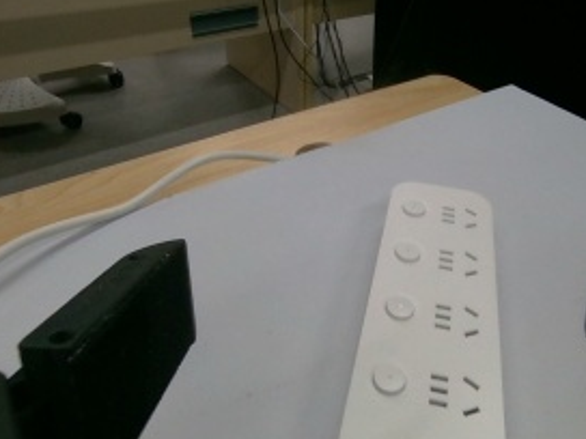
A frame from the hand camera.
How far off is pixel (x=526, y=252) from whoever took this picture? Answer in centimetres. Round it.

roughly 30 cm

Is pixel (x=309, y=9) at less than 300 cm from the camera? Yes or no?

yes

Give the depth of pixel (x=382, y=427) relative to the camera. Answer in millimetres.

roughly 184 mm

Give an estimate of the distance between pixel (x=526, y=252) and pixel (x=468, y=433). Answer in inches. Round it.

roughly 6 in

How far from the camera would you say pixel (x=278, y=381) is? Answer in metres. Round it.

roughly 0.24 m

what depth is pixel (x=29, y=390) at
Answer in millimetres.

roughly 65 mm

